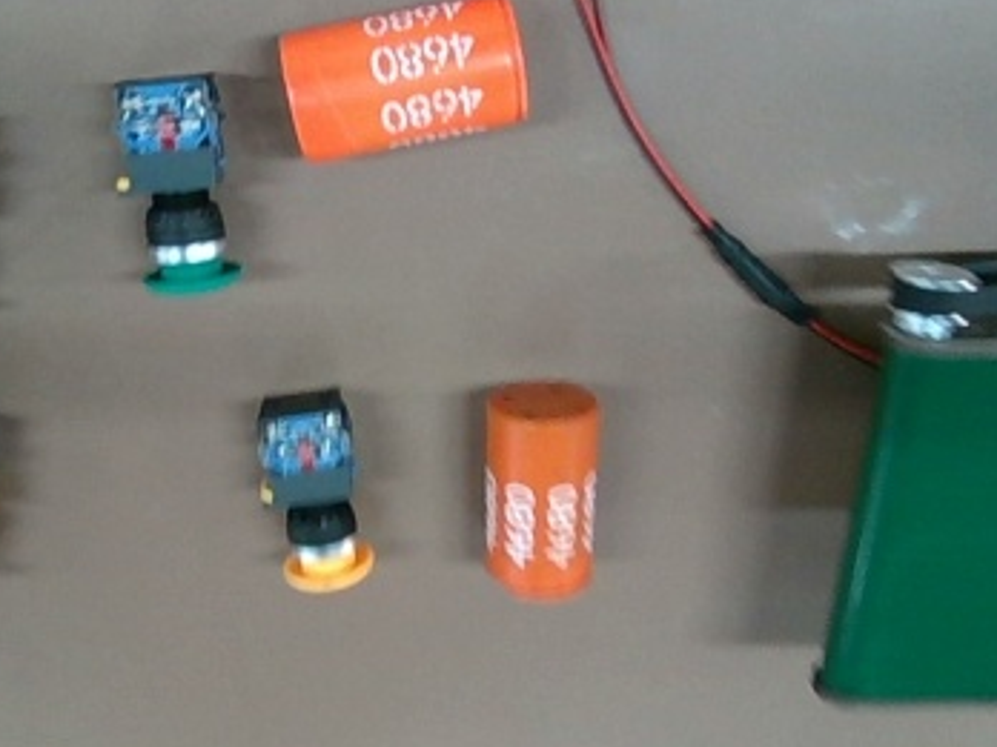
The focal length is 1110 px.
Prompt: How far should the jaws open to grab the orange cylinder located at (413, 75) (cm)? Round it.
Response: The orange cylinder located at (413, 75): about 4 cm.

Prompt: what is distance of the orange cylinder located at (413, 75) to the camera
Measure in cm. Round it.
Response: Its depth is about 37 cm.

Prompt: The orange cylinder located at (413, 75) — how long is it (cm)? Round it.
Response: Somewhere around 8 cm.

